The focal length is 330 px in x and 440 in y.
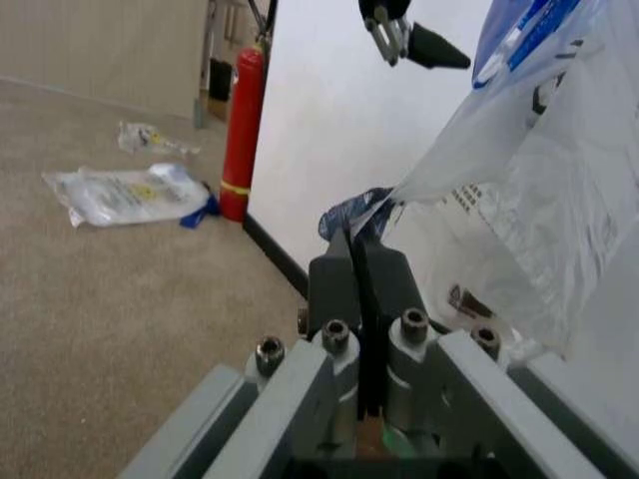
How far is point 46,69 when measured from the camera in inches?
62.19

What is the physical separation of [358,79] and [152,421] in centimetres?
63.6

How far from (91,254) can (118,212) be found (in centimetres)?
18.5

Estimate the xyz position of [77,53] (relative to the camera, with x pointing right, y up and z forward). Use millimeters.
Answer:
(-1203, 708, 1627)

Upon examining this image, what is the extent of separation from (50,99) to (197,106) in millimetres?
734

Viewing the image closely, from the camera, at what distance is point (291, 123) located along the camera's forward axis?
2.961ft

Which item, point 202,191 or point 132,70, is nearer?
point 202,191

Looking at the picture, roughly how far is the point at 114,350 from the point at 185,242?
0.379 m

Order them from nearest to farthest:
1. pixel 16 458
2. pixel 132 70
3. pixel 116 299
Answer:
pixel 16 458 < pixel 116 299 < pixel 132 70

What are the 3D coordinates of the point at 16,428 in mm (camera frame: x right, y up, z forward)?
(-404, -191, 436)

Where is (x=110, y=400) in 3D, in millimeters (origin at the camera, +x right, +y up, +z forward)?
(-321, -188, 503)

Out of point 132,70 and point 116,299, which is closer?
point 116,299

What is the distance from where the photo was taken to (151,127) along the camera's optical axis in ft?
5.128

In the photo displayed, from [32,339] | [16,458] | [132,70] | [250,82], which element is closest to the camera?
[16,458]

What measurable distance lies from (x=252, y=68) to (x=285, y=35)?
0.149 meters

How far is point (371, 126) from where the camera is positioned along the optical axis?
70.3cm

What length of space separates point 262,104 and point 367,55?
1.486 ft

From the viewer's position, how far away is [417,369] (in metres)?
0.084

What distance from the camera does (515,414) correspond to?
0.192ft

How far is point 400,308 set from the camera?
0.315ft

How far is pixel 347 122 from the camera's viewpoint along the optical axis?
0.753m

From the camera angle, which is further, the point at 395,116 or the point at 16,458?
the point at 395,116

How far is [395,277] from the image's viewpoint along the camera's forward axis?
0.355 feet
